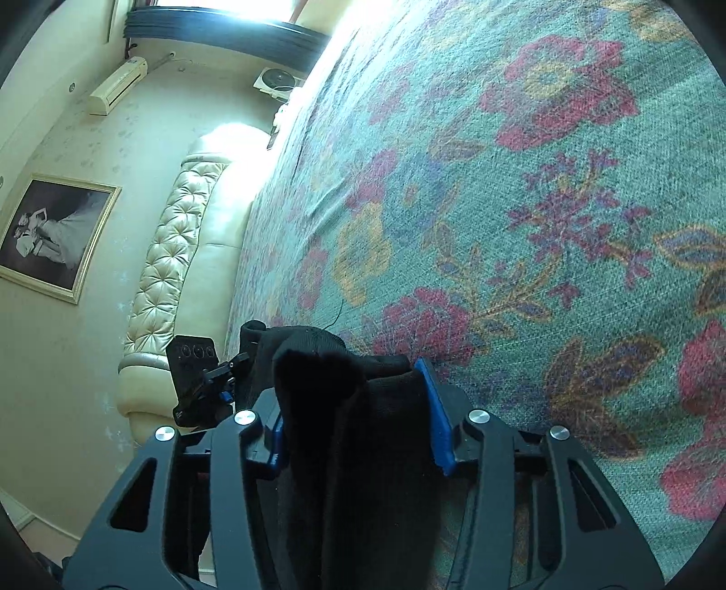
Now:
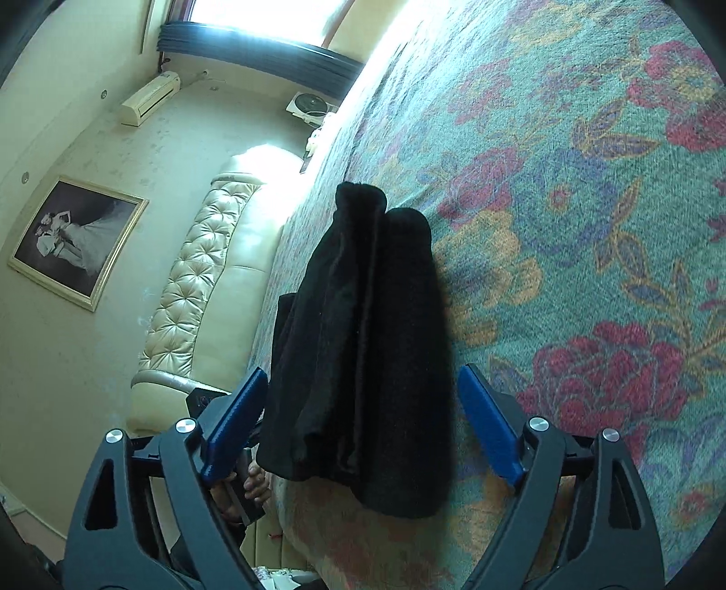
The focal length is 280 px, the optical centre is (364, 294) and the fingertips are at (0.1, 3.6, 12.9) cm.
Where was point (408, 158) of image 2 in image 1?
[338, 151]
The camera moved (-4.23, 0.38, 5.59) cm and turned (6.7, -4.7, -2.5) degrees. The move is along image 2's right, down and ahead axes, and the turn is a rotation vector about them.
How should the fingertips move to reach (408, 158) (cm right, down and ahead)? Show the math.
In image 1: (338, 151)
Lens distortion: too large to triangulate
Depth ≈ 23.4 cm
Right of the camera ≈ 4.0 cm
Down from the camera ≈ -12.5 cm
Offset = (right, down, depth) − fingertips = (4.0, -12.5, 23.4) − (0.1, 3.6, 12.9) = (3.9, -16.1, 10.5) cm
Between the fingers? no
